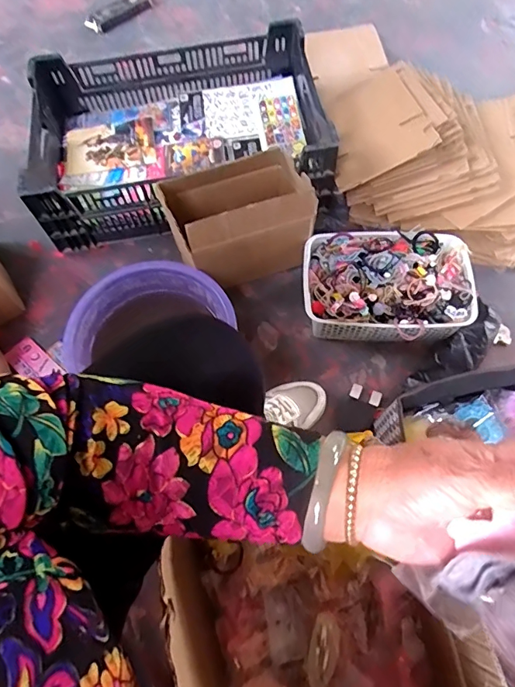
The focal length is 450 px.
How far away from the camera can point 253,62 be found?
3.475ft

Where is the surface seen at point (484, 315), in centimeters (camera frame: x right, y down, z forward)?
(42.2, -5.1, 84.6)

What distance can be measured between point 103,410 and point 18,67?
161.0 cm

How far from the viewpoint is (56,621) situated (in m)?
0.232

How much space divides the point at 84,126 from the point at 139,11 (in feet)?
1.629

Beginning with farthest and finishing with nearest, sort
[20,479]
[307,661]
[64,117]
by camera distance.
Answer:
1. [64,117]
2. [307,661]
3. [20,479]

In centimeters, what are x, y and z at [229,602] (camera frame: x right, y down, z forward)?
(-4.0, 36.6, 64.1)

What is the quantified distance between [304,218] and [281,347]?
0.238 metres

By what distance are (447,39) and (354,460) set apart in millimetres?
1430

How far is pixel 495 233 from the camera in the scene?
0.908 m

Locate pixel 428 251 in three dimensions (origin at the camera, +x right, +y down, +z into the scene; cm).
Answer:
(30.2, -16.2, 80.4)

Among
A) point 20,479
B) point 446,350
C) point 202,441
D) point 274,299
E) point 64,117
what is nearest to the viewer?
point 20,479

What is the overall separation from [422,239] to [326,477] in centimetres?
67.4

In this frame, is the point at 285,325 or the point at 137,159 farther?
the point at 137,159

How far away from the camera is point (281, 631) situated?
62.5cm

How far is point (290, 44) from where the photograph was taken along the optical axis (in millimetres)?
1034

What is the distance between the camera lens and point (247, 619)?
2.061ft

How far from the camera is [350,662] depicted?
0.606 m

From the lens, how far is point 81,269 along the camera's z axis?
1011 millimetres

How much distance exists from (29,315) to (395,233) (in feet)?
2.436

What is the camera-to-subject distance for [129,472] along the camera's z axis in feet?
0.912

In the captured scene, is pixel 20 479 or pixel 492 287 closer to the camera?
pixel 20 479

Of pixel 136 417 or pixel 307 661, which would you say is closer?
pixel 136 417
